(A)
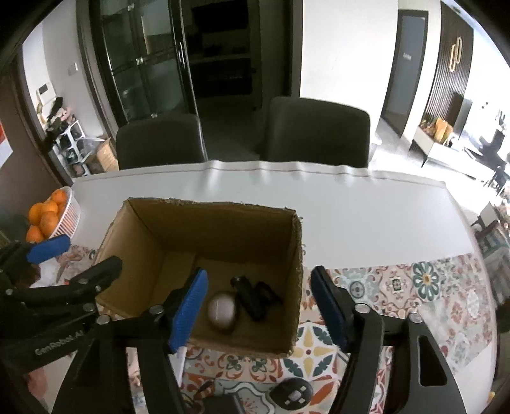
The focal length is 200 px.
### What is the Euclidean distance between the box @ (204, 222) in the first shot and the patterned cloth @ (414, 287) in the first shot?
15.9 in

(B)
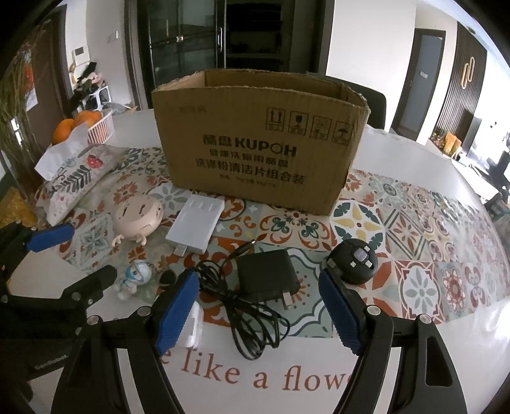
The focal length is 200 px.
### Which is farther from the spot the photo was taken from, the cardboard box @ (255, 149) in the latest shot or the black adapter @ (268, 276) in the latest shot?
the cardboard box

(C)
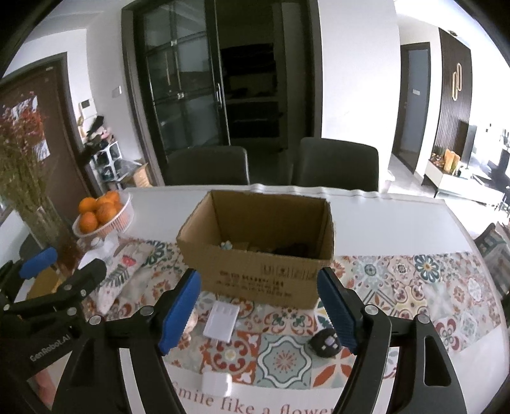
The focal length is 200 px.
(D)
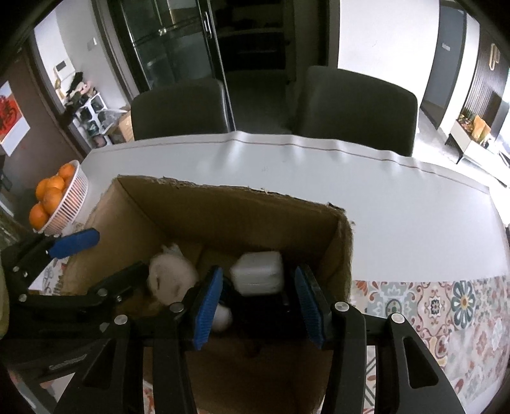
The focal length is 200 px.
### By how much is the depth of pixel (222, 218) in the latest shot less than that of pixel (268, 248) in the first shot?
3.9 in

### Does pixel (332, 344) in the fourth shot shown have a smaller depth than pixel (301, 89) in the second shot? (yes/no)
yes

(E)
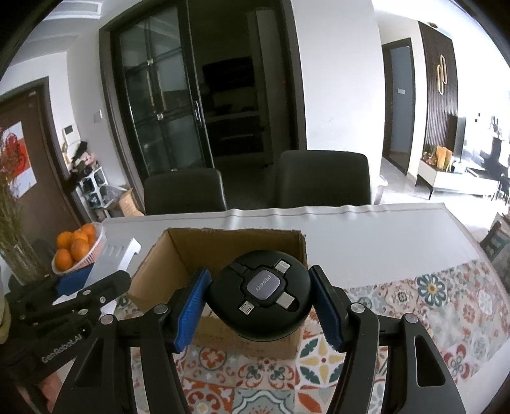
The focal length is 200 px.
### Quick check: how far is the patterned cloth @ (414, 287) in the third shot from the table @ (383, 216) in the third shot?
10.0 in

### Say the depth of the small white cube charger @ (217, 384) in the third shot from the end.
8.4 in

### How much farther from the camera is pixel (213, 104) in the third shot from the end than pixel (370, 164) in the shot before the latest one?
39.1 in

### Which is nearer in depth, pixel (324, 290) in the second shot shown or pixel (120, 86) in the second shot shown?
pixel (324, 290) in the second shot shown

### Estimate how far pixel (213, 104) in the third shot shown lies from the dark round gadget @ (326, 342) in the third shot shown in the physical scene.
63.7 in

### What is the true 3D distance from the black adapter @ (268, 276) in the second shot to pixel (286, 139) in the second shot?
5.2 in

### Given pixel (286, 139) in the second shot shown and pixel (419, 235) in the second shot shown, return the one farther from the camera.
pixel (419, 235) in the second shot shown

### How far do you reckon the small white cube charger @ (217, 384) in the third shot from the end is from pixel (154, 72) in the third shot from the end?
77.1 in

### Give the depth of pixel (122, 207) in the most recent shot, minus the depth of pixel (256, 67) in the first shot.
16.2 in

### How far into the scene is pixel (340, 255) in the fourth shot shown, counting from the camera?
4.7 in

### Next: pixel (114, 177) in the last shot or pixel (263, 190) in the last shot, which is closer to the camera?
pixel (114, 177) in the last shot

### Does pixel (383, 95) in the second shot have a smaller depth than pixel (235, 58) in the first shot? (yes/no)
yes

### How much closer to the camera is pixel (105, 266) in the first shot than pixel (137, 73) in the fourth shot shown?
35.8 in

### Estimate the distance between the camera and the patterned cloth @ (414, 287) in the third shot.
12.8 in

